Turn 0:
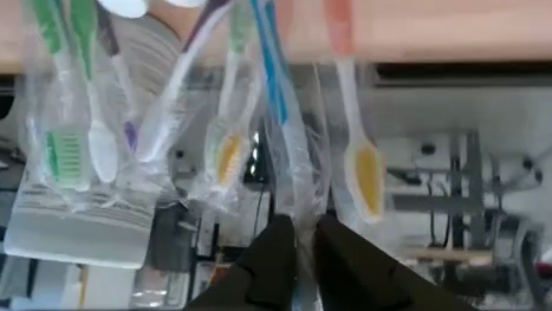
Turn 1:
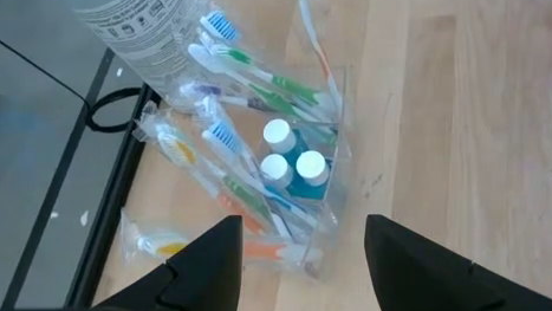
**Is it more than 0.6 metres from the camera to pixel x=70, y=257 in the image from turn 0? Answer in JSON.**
{"answer": false}

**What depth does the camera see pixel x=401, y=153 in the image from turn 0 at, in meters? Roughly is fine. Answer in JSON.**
{"answer_m": 2.9}

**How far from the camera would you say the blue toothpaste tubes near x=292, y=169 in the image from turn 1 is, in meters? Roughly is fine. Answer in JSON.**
{"answer_m": 0.3}

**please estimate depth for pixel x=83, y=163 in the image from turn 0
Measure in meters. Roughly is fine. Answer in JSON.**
{"answer_m": 0.2}

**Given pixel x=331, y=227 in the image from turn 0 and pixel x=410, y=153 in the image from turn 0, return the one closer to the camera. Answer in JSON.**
{"answer": "pixel x=331, y=227 in the image from turn 0"}

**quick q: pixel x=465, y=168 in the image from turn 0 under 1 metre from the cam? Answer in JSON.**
{"answer": false}

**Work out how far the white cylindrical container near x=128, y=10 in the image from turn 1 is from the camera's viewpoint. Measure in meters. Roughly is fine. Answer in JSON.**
{"answer_m": 0.3}

